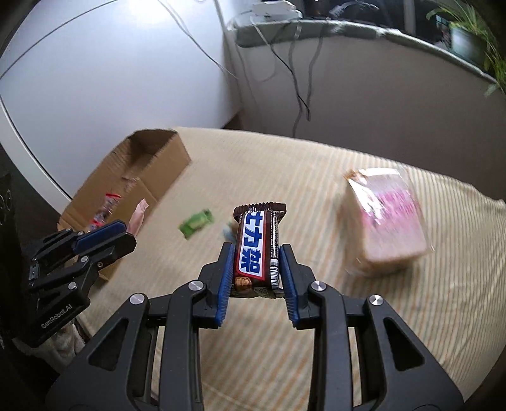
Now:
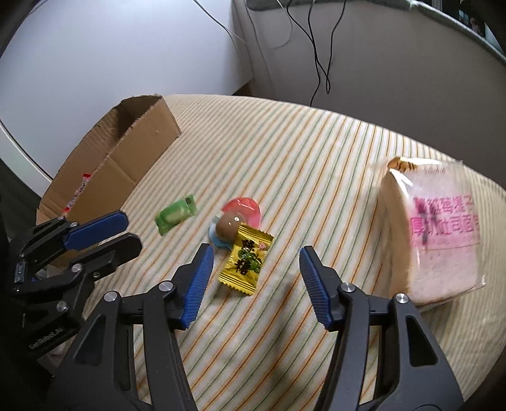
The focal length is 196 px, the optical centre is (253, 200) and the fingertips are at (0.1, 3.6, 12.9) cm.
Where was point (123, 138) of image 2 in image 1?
[150, 165]
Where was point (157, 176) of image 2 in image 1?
[176, 195]
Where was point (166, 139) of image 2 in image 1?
[179, 166]
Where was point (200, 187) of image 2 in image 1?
[213, 201]
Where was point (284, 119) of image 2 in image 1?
[271, 149]
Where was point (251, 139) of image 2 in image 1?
[247, 164]
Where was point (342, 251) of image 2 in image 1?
[318, 237]
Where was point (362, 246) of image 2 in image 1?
[333, 233]
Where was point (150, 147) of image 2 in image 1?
[168, 172]
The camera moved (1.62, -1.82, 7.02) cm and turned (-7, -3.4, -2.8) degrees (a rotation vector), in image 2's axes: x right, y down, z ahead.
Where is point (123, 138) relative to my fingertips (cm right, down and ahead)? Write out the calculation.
Same point in image 1: (150, 165)
Lens distortion: too large to triangulate
Depth by eye: about 17.1 cm
Right of the camera: about -14.2 cm
Down from the camera: about -6.7 cm
Offset = (right, down, depth) - fingertips = (-14.2, -6.7, 17.1) - (0.1, 3.6, 12.9) = (-14.3, -10.3, 4.2) cm
Between the fingers? no
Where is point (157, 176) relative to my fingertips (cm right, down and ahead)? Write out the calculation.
Same point in image 1: (176, 195)
Lens distortion: too large to triangulate
Depth by eye: about 21.5 cm
Right of the camera: about -11.5 cm
Down from the camera: about -2.9 cm
Offset = (right, down, depth) - fingertips = (-11.5, -2.9, 21.5) - (0.1, 3.6, 12.9) = (-11.6, -6.5, 8.6) cm
Between the fingers? no
